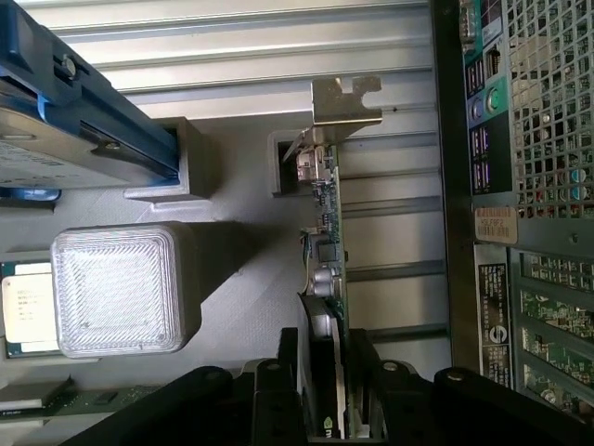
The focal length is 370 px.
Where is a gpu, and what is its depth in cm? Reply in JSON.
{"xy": [329, 242], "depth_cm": 15.4}
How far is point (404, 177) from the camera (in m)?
0.222
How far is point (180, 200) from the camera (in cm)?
20.8
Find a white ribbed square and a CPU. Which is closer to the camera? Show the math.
White ribbed square: pixel (116, 289), depth ≈ 7.5 cm
CPU: pixel (28, 317), depth ≈ 20.1 cm
Depths: 7.5 < 20.1
Closer to the camera: white ribbed square
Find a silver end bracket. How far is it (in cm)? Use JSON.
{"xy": [345, 101], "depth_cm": 9.9}
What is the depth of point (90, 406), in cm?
19.7
